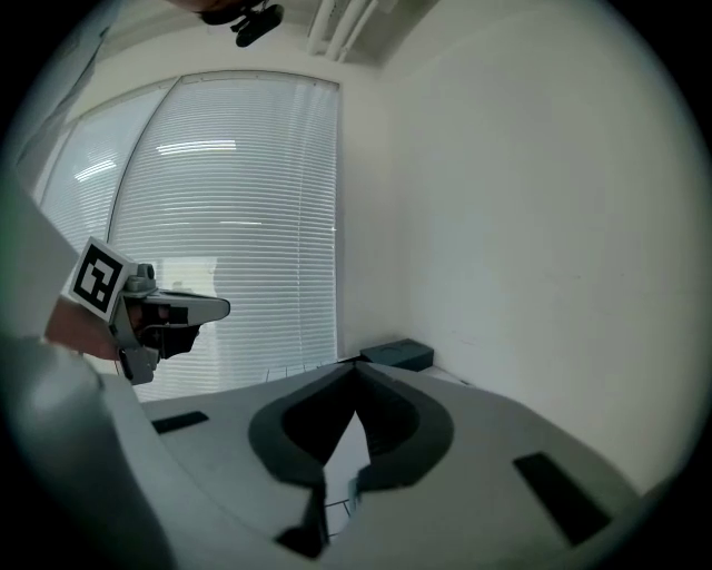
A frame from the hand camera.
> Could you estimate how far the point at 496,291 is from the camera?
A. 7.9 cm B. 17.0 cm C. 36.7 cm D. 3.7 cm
C.
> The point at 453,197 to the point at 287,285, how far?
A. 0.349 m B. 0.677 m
B.
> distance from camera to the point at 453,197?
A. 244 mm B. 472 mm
B.
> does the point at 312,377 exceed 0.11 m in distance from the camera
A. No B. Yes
A.
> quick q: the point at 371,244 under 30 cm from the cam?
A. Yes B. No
B.
